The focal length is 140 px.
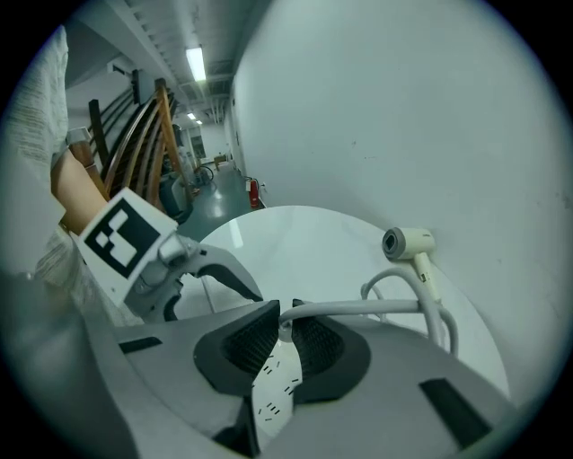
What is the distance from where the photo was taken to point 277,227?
38.1 cm

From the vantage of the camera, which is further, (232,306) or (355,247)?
(355,247)

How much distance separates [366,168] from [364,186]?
59 millimetres

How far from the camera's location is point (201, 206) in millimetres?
2090

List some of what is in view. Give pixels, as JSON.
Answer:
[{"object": "plug", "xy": [285, 327]}]

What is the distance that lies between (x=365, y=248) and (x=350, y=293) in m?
0.13

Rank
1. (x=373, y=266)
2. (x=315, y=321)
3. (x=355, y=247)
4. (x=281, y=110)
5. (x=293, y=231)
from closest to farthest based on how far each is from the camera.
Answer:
(x=315, y=321), (x=373, y=266), (x=355, y=247), (x=293, y=231), (x=281, y=110)

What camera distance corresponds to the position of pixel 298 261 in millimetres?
287

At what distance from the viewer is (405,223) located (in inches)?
11.70

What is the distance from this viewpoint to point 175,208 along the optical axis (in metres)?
1.59

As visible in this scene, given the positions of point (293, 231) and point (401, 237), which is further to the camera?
point (293, 231)

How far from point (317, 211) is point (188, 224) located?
6.539 ft

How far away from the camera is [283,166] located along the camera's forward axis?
940mm

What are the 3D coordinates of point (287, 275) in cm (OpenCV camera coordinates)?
(0.3, 9.2, 26.2)

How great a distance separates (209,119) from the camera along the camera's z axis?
3.10 metres

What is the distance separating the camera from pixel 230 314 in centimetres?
7.2

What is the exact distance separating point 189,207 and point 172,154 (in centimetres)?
93.5

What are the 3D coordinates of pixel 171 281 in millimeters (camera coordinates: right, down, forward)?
(-124, 56, 116)
